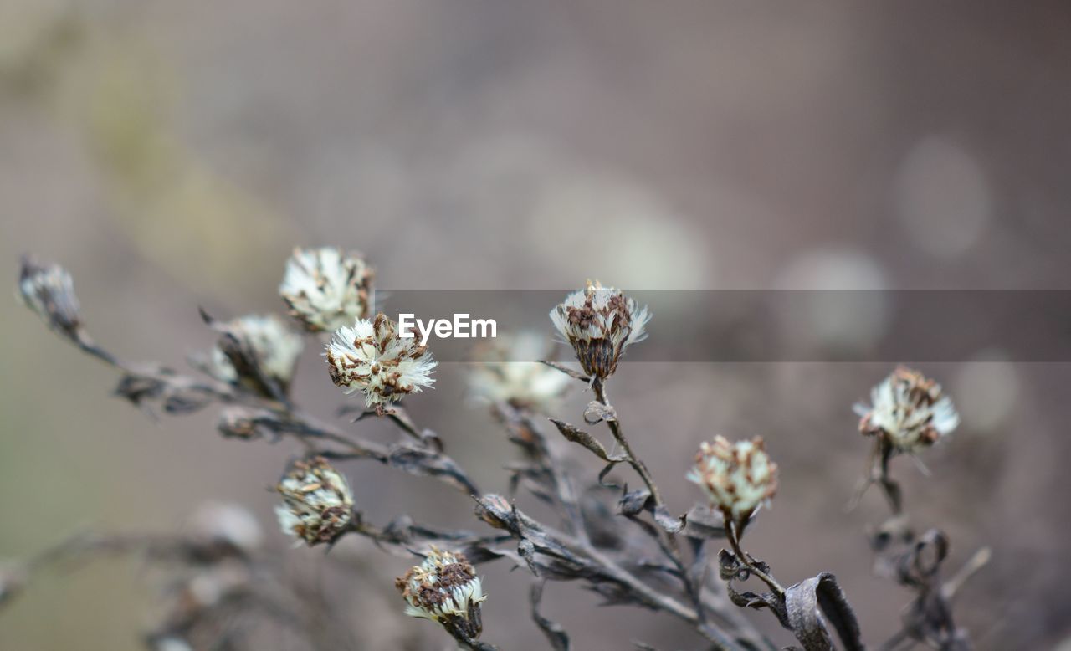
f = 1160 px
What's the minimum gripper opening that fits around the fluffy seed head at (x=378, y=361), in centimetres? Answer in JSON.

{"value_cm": 1.3}

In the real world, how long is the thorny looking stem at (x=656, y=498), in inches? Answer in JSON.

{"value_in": 1.3}

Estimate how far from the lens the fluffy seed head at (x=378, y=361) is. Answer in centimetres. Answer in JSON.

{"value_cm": 13.8}

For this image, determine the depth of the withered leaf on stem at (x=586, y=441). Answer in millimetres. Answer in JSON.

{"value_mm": 135}

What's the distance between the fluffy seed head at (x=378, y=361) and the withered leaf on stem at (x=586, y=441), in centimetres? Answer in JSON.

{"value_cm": 2.6}

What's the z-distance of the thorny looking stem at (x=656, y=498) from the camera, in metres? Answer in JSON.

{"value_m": 0.141}

